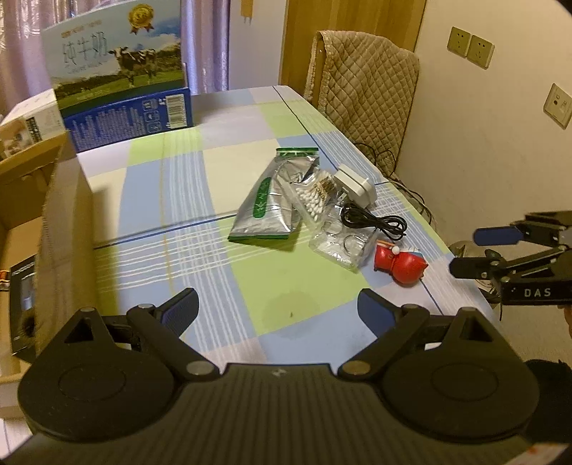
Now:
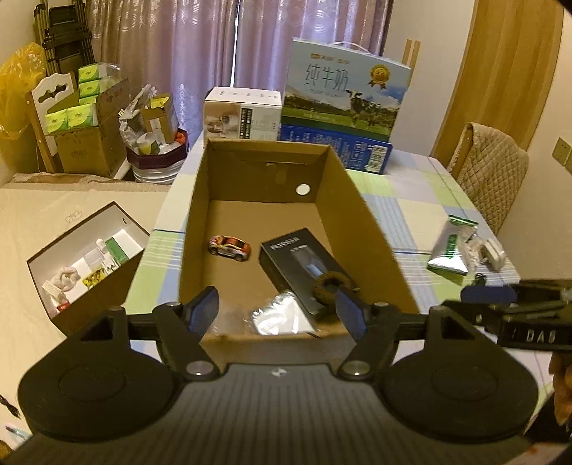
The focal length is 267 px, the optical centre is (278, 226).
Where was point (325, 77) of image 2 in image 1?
[83, 50]
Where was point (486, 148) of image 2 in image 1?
[350, 56]
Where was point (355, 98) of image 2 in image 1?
[121, 56]
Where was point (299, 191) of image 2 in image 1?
hidden
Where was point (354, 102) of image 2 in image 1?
[122, 60]
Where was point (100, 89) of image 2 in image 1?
out of view
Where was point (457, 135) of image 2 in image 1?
[307, 50]
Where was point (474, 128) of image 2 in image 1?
[324, 36]
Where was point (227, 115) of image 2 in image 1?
[18, 133]
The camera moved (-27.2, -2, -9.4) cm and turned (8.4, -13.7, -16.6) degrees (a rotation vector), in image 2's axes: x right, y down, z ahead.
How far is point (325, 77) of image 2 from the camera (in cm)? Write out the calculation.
Same point in image 1: (83, 50)
Lens distortion: too large to triangulate
Depth by eye ≈ 50.7 cm
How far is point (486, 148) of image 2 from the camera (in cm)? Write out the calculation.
Same point in image 1: (350, 56)
Lens distortion: too large to triangulate
Depth by eye ≈ 71.5 cm
